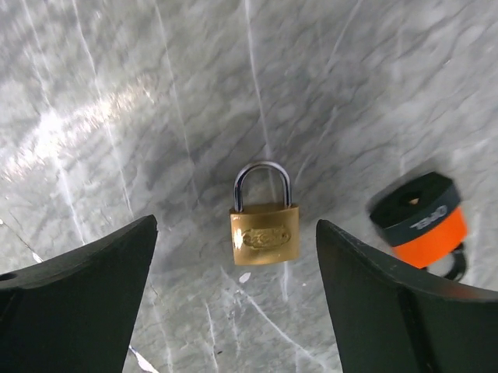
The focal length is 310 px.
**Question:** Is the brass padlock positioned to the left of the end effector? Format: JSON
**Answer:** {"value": false}

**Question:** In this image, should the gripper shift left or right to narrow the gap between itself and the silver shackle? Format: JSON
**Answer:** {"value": "right"}

